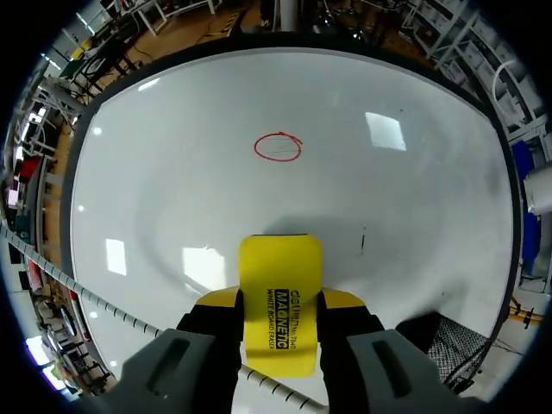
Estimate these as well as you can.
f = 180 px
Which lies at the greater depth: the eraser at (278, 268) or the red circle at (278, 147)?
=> red circle
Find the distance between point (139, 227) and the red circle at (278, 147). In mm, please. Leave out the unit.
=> 164
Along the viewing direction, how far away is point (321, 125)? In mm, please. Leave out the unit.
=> 152
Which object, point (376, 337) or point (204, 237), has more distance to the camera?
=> point (204, 237)
